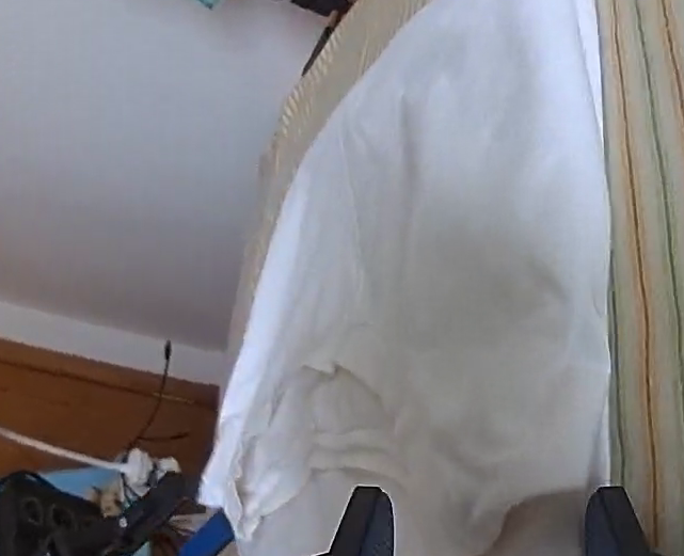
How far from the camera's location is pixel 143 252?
1152 millimetres

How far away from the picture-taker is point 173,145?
86.0 centimetres

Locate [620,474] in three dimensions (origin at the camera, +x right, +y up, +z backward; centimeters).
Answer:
(6.4, -4.6, -13.6)

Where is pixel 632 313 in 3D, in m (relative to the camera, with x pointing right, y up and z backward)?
(0.070, -0.008, -0.145)

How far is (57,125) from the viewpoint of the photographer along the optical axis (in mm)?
818

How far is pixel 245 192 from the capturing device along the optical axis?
0.96 m

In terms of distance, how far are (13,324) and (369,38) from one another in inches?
52.93

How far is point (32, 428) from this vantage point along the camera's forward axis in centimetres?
141.4

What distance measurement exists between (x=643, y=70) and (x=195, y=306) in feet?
4.23

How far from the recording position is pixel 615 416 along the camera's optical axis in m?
0.14

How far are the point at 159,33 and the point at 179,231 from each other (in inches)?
18.17

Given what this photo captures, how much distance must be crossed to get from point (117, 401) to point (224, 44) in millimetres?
1125

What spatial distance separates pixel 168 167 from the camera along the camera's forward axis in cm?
90.7

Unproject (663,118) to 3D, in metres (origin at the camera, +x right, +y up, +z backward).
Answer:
(0.082, 0.043, -0.151)

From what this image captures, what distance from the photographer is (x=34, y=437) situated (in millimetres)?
1399

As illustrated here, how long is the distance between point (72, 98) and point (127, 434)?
968mm

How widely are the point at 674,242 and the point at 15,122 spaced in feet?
2.91

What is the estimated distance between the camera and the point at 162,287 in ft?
4.26
